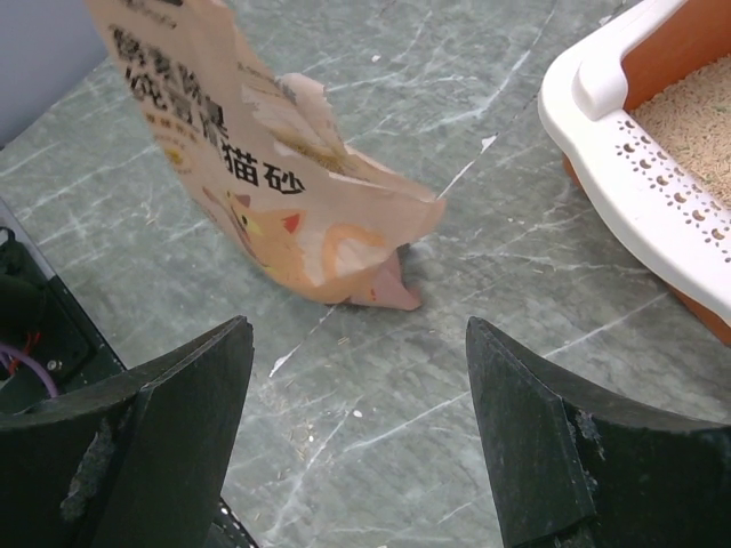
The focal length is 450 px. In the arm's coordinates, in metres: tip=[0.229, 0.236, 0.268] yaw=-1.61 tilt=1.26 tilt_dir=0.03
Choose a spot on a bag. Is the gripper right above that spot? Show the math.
Bag: pixel (321, 216)
Where the gripper would land: (432, 402)
Error right in the image ≈ -0.052 m
Error up in the image ≈ 0.101 m
Image right, in the arm's axes = (cos(yaw), sin(yaw)) = (cos(-1.61), sin(-1.61)) = (-0.039, -0.999)
Image up, in the arm's axes = (-sin(yaw), cos(yaw)) = (0.999, -0.039)
Move = error right × image right + error up × image up = -0.052 × (-0.039, -0.999) + 0.101 × (0.999, -0.039) = (0.103, 0.048) m
Target = tip + move = (0.229, 0.236) + (0.103, 0.048) = (0.332, 0.284) m
Distance to move = √(0.103² + 0.048²) = 0.114 m
Lined up (within 0.02 m)? 0.114 ≥ 0.02, so no
